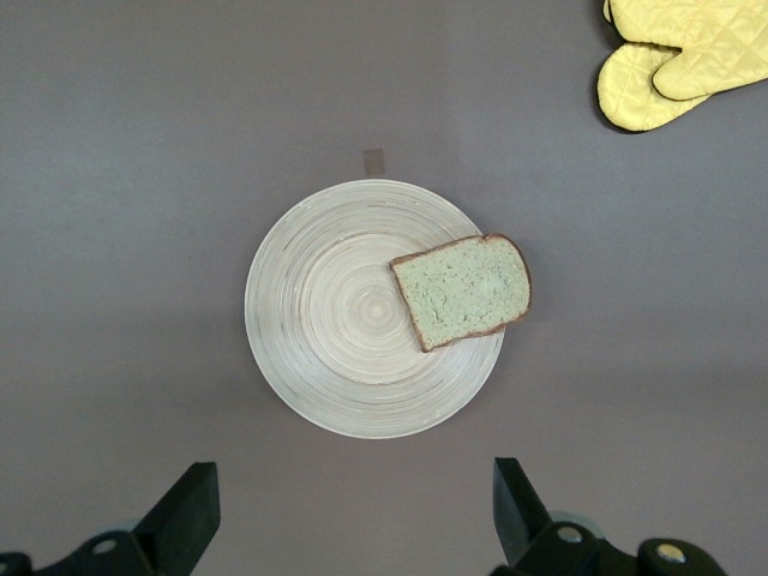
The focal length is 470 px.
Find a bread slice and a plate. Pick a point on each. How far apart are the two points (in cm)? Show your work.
Bread slice: at (465, 287), depth ≈ 51.7 cm
Plate: at (331, 339), depth ≈ 56.5 cm
Difference across the image ≈ 16.6 cm
Depth difference = 56.5 − 51.7 = 4.8 cm
Total distance = √(difference across the image² + depth difference²) = √(16.6² + 4.8²) = 17.3 cm
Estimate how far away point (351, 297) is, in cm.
56.1
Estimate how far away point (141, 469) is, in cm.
59.8
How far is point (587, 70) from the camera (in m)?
0.53
